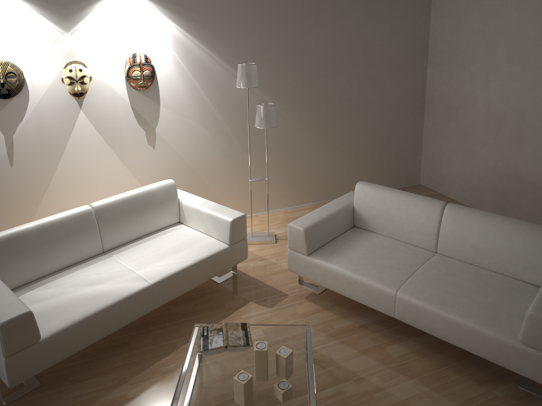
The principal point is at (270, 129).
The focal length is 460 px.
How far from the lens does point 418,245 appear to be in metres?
3.39

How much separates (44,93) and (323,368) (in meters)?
3.03

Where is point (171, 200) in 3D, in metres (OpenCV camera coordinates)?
(-0.82, 0.59, 3.82)

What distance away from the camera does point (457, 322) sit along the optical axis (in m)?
2.63

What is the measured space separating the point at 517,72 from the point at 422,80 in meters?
1.23

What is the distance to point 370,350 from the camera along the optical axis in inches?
115

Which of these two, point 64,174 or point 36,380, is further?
point 64,174

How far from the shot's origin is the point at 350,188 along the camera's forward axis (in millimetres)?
5377

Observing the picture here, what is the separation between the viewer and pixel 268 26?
456 cm

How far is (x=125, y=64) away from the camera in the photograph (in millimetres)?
4107

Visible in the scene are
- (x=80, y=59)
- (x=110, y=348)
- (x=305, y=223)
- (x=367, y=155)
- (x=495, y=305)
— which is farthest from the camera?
(x=367, y=155)

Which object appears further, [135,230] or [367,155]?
[367,155]

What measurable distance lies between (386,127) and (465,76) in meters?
1.01

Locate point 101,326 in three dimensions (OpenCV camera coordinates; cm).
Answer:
(-101, 118, 275)

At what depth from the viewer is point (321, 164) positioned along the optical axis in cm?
515

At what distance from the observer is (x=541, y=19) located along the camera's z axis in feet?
13.4

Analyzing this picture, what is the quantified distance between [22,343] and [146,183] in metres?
2.09

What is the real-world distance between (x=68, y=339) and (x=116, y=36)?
96.7 inches

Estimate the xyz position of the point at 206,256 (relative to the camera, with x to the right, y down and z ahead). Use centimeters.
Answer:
(-46, 92, 335)

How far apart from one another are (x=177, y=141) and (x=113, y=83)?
0.80 meters

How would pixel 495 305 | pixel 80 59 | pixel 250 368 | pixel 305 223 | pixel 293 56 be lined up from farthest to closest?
pixel 293 56
pixel 80 59
pixel 305 223
pixel 495 305
pixel 250 368

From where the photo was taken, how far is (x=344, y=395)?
258 cm

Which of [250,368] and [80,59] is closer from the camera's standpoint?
[250,368]
